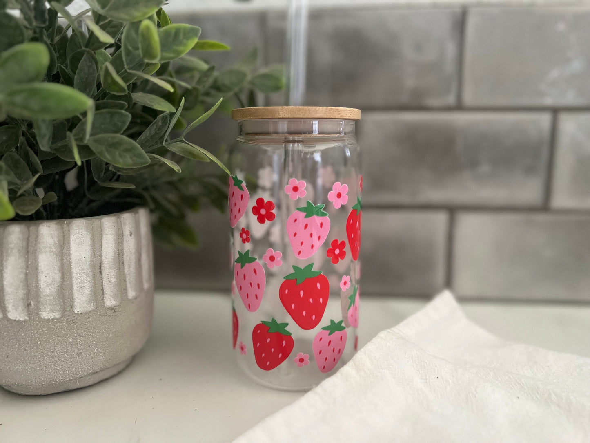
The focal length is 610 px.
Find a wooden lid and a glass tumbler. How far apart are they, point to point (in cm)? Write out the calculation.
Wooden lid: pixel (296, 112), depth ≈ 32.0 cm
Glass tumbler: pixel (295, 243), depth ≈ 33.8 cm
Gap across the image ≈ 7.0 cm
Depth gap = 33.8 − 32.0 = 1.8 cm
Total distance = √(gap across the image² + depth gap²) = √(7.0² + 1.8²) = 7.2 cm
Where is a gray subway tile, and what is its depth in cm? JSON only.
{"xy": [455, 157], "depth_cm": 47.3}
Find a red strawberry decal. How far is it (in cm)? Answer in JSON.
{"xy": [305, 296], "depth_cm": 34.2}
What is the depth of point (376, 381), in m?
0.312
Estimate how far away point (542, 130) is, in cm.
46.4
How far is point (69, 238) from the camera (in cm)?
31.4
